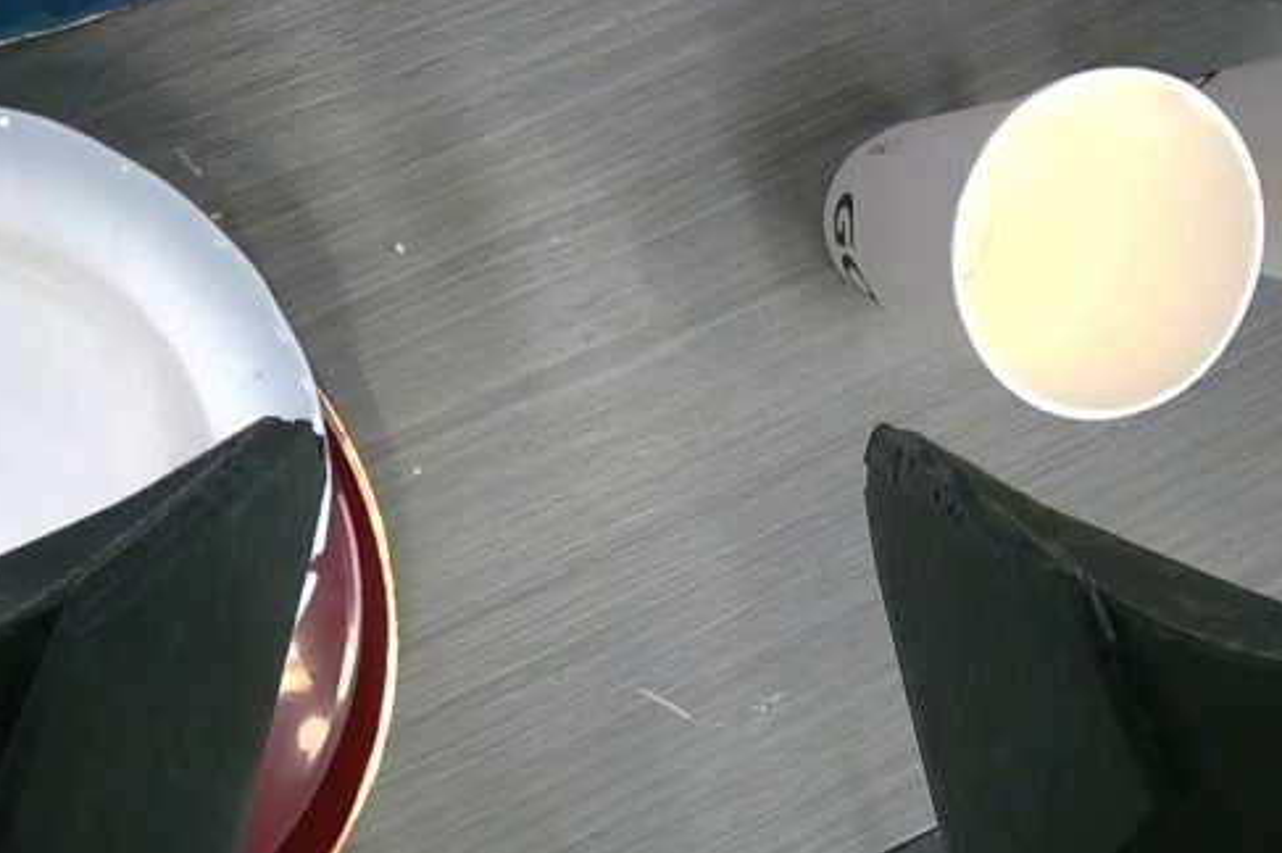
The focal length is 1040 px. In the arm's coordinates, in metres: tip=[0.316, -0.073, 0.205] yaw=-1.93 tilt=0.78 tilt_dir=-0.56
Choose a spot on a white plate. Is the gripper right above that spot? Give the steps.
White plate: pixel (17, 330)
Where the gripper would land: (484, 298)
Error right in the picture ~ -0.135 m
Error up in the picture ~ -0.005 m
Picture right, in the arm's axes = (cos(yaw), sin(yaw)) = (cos(-1.93), sin(-1.93)) = (-0.352, -0.936)
Picture up, in the arm's axes = (-sin(yaw), cos(yaw)) = (0.936, -0.352)
Move = error right * picture right + error up * picture up = -0.135 * (-0.352, -0.936) + (-0.005) * (0.936, -0.352) = (0.043, 0.128) m
New position = tip + move = (0.316, -0.073) + (0.043, 0.128) = (0.359, 0.055) m
Distance to move = sqrt(0.043**2 + 0.128**2) = 0.135 m
Lined up (within 0.02 m)? 0.135 >= 0.02, so no
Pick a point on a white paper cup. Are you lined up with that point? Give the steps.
White paper cup: pixel (1070, 232)
Where the gripper would land: (484, 298)
Error right in the picture ~ 0.176 m
Error up in the picture ~ 0.021 m
Picture right, in the arm's axes = (cos(yaw), sin(yaw)) = (cos(-1.93), sin(-1.93)) = (-0.352, -0.936)
Picture up, in the arm's axes = (-sin(yaw), cos(yaw)) = (0.936, -0.352)
Move = error right * picture right + error up * picture up = 0.176 * (-0.352, -0.936) + 0.021 * (0.936, -0.352) = (-0.042, -0.172) m
New position = tip + move = (0.316, -0.073) + (-0.042, -0.172) = (0.274, -0.245) m
Distance to move = sqrt((-0.042)**2 + (-0.172)**2) = 0.177 m
Lined up (within 0.02 m)? 0.177 >= 0.02, so no
